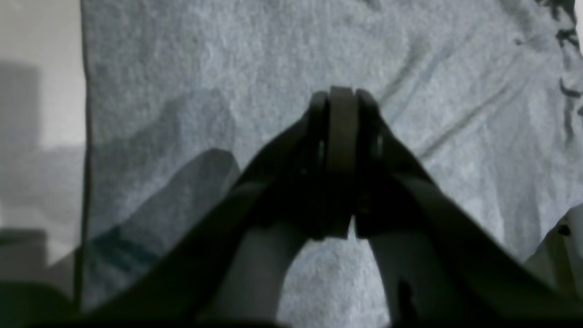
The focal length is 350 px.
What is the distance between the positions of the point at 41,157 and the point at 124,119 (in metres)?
0.033

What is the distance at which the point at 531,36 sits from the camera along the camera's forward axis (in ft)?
1.040

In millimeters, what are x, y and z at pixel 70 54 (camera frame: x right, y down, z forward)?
(-91, -46, 153)

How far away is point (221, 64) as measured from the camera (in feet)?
0.582

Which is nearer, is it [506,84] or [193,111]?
[193,111]

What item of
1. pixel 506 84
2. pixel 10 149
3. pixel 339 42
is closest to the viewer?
pixel 10 149

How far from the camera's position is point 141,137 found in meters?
0.161

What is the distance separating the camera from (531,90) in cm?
31.7

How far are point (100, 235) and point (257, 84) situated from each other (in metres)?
0.099

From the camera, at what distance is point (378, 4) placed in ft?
0.724

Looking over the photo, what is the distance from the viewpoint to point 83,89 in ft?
0.508

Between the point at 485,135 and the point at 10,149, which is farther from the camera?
the point at 485,135

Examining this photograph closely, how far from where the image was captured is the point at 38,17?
14.9cm

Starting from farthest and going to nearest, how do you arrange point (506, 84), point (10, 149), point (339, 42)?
point (506, 84) → point (339, 42) → point (10, 149)

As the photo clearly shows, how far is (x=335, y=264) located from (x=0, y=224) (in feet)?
0.489

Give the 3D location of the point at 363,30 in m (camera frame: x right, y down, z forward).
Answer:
(0.047, -0.088, 0.217)

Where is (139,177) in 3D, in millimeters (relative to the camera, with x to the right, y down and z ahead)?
(-66, 5, 163)

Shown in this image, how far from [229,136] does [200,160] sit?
0.019m

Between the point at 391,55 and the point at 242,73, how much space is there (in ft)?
0.354

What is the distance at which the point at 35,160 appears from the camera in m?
0.150

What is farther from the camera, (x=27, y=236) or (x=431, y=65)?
(x=431, y=65)

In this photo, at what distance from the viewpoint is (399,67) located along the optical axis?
23.0 cm

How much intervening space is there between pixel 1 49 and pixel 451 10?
0.278m
